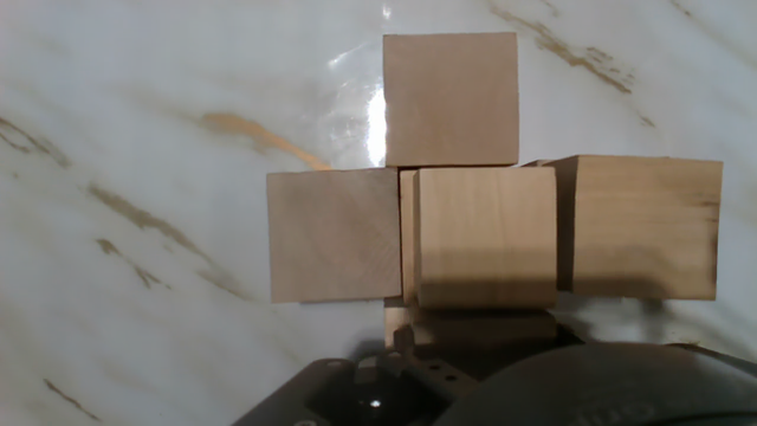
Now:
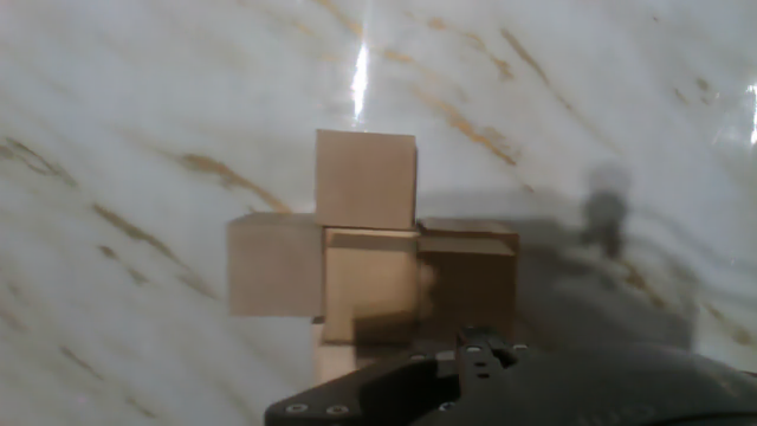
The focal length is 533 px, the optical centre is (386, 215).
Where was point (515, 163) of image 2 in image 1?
[628, 90]
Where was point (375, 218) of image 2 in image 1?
[469, 149]
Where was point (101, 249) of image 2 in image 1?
[98, 242]
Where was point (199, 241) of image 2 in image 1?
[225, 224]
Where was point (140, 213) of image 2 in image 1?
[148, 193]
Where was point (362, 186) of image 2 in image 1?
[449, 106]
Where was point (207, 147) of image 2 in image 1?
[232, 100]
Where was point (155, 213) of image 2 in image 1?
[168, 191]
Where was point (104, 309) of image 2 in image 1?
[105, 324]
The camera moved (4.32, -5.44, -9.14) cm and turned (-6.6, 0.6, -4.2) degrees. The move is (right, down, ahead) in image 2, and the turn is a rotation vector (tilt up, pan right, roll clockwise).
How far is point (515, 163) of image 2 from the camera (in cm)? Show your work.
Match in image 1: (628, 90)
Lens distortion: small
Without the rotation = (628, 90) rotated by (6.6, -0.6, 4.2) degrees = (640, 43)
Parallax in x = 640 − 515 = 125 px
Pixels from centre = 640 − 386 = 254 px
Depth = (focal length × move right − pixels from centre × move ahead) / parallax = (533 × 4.32 − 254 × (-9.14)) / 125 = (2302.56 − (-2321.56)) / 125 = 4624.12 / 125 = 37.0 cm
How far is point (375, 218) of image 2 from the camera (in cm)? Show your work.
Match in image 1: (469, 149)
Lens distortion: small
Without the rotation = (469, 149) rotated by (6.6, -0.6, 4.2) degrees = (472, 92)
Parallax in y = 92 − 218 = -126 px
Pixels from centre = 92 − 215 = -123 px
Depth = (focal length × move down − pixels from centre × move ahead) / parallax = (533 × (-5.44) − (-123) × (-9.14)) / (-126) = (-2899.52 − 1124.22) / (-126) = -4023.74 / (-126) = 31.9 cm
